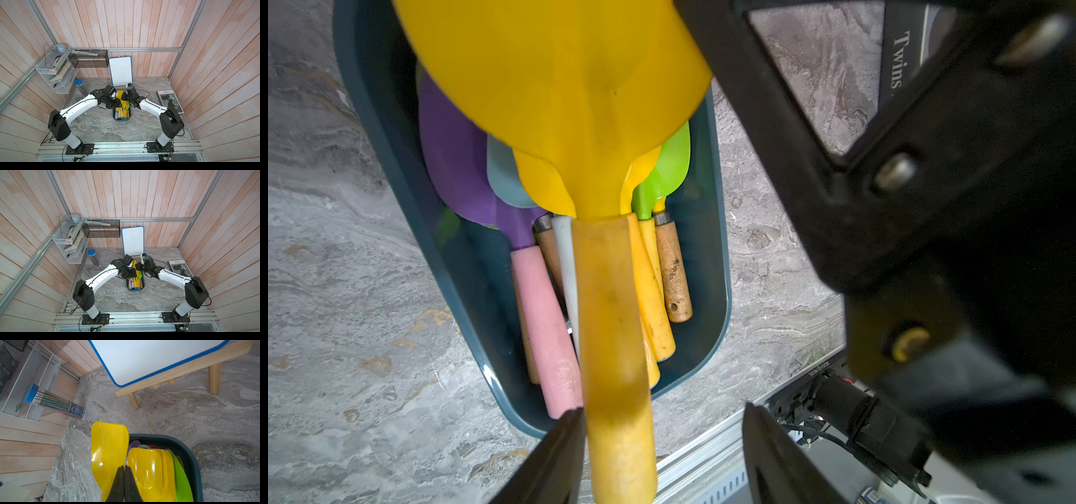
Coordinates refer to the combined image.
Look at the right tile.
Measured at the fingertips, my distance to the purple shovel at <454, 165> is 15 cm.
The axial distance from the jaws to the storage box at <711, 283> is 13 cm.
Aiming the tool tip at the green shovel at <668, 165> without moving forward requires 0 cm right and 5 cm up.
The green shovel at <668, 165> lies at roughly 19 cm from the camera.
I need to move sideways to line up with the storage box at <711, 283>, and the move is 4 cm right.
